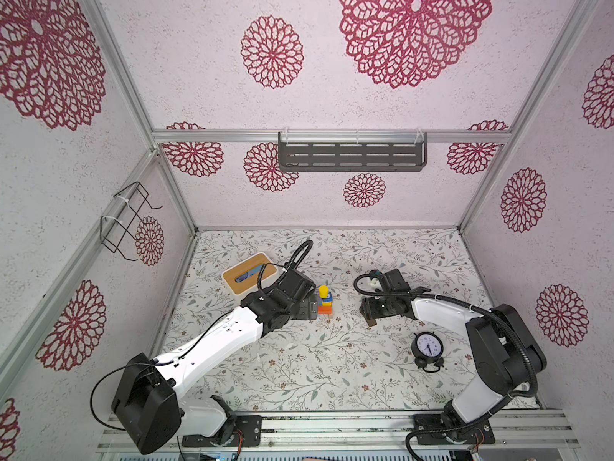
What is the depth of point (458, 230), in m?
1.260
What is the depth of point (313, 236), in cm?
121.9
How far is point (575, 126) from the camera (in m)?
0.747
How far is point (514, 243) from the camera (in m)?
0.982
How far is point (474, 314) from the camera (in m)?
0.526
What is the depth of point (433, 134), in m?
0.940
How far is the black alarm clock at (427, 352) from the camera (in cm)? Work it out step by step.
Real size ≈ 12.0 cm
Edges: (426, 331), (428, 372)
Size in the image = √((428 - 426)² + (372 - 331)²) = 41 px
Focal length ≈ 290 px
Depth = focal length · real size / size in the image = 290 · 12.0 / 41 = 84.9 cm
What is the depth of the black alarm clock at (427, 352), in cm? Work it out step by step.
Real size ≈ 9.2 cm
Edges: (412, 353), (442, 351)
Size in the image = √((442 - 412)² + (353 - 351)²) = 30 px
Depth = focal length · real size / size in the image = 290 · 9.2 / 30 = 88.9 cm
